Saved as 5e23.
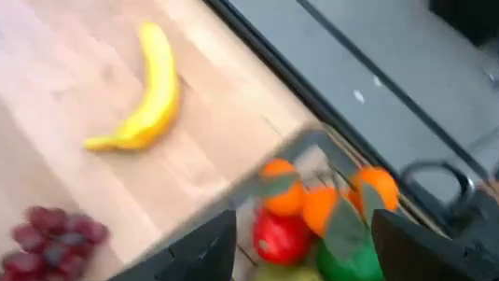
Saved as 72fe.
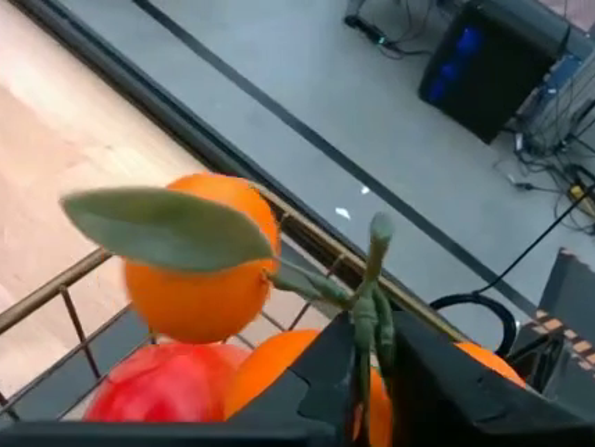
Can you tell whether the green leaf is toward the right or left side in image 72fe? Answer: left
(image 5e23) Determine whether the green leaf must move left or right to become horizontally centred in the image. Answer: left
